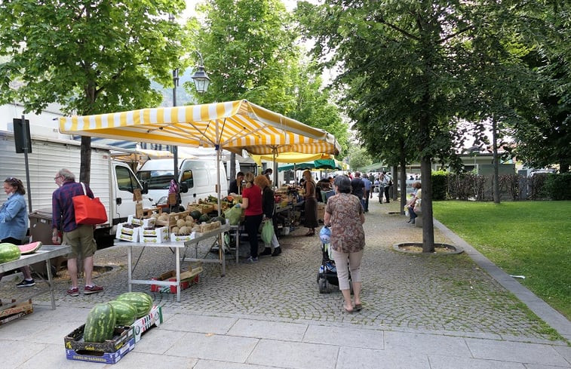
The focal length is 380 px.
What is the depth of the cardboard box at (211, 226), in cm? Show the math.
Endpoints: (199, 228), (221, 223)
True span ≈ 34.9 cm
Span in the image = √((221 − 199)² + (228 − 223)²) = 23 px
Distance from the camera = focal length × true span / span in the image = 380 × 34.9 / 23 = 576.6 cm
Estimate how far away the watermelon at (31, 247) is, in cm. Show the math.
Endpoints: (19, 250), (41, 245)
True span ≈ 28.3 cm
Span in the image = √((41 − 19)² + (250 − 245)²) = 23 px
Distance from the camera = focal length × true span / span in the image = 380 × 28.3 / 23 = 467.6 cm
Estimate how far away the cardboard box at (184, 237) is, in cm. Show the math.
Endpoints: (170, 238), (195, 236)
True span ≈ 36.2 cm
Span in the image = √((195 − 170)² + (238 − 236)²) = 25 px
Distance from the camera = focal length × true span / span in the image = 380 × 36.2 / 25 = 550.2 cm
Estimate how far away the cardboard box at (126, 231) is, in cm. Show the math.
Endpoints: (116, 232), (139, 232)
True span ≈ 33.7 cm
Span in the image = 139 − 116 = 23 px
Distance from the camera = focal length × true span / span in the image = 380 × 33.7 / 23 = 556.8 cm
